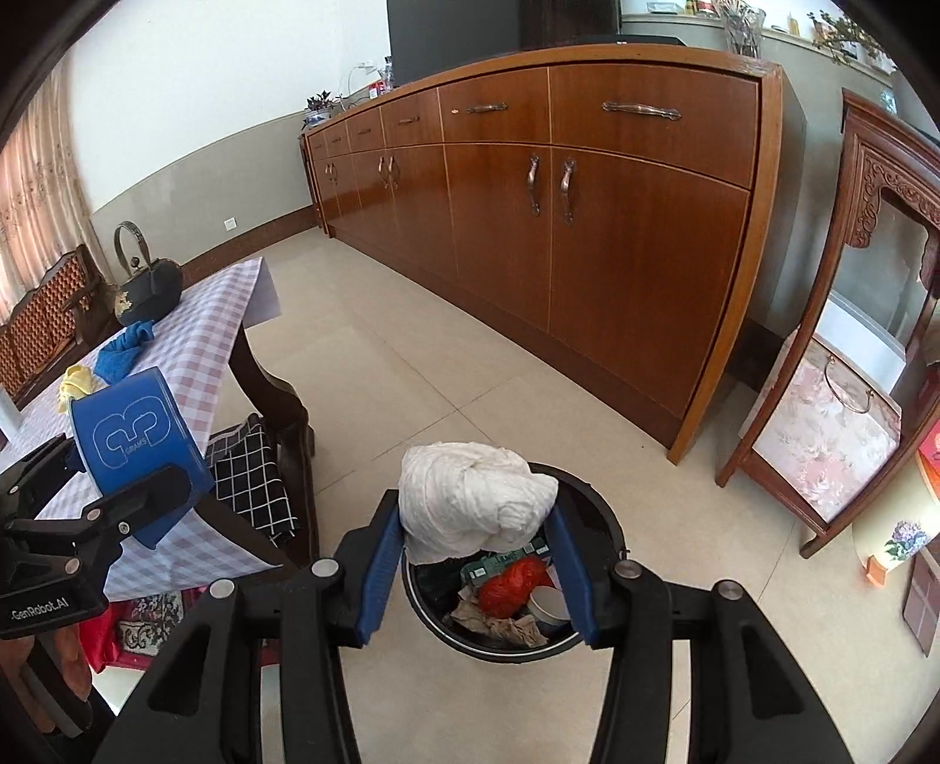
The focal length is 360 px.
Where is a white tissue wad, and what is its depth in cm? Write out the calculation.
Location: (465, 497)
Edge pixels: (399, 508), (557, 484)
Size in pixels = √((557 - 399)² + (508 - 484)²) = 160 px
Actual size ≈ 4.9 cm
Distance = focal length · actual size / size in pixels = 360 · 4.9 / 160 = 11.0 cm
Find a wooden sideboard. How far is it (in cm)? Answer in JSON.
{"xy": [598, 200], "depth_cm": 54.2}
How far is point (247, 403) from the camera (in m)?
0.951
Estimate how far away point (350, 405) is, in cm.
90.1
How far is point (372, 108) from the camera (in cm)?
91.5
